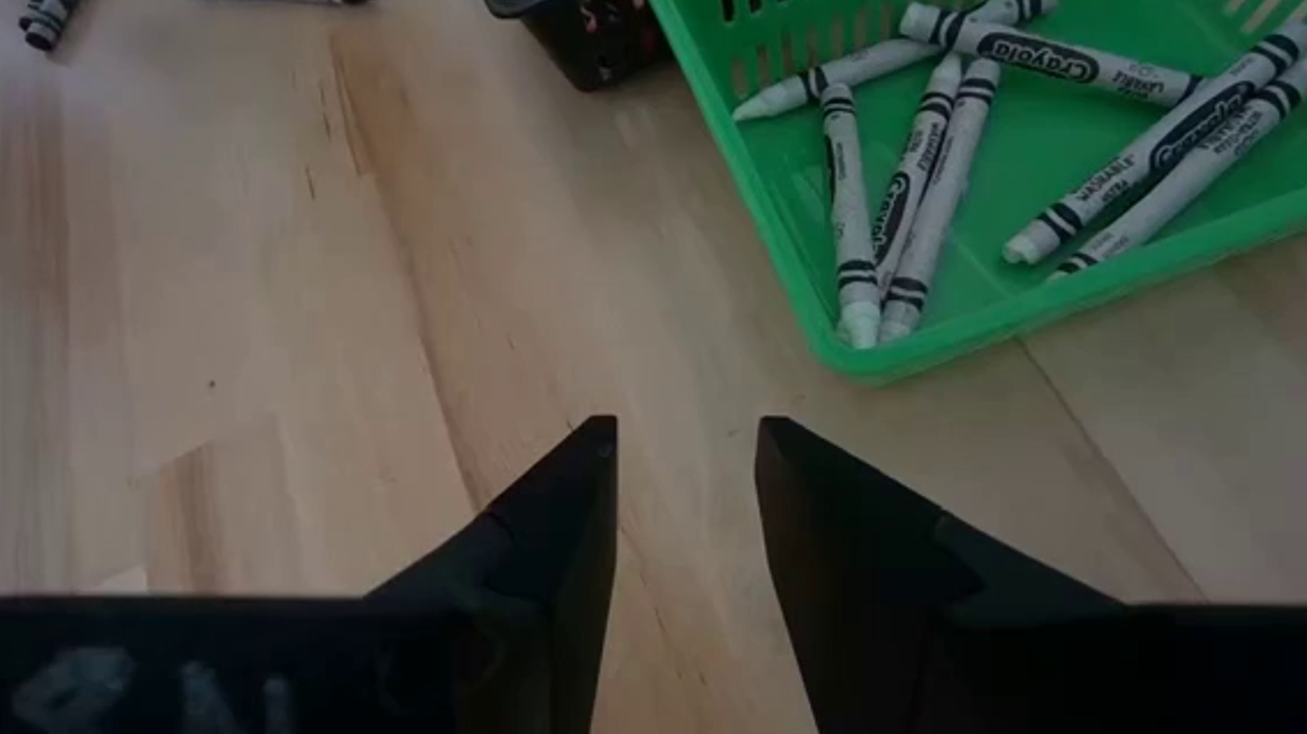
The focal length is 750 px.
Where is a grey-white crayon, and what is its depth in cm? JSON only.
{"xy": [1070, 63], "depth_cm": 18.7}
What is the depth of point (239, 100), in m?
0.267
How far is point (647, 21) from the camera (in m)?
0.204
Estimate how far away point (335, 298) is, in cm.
22.3
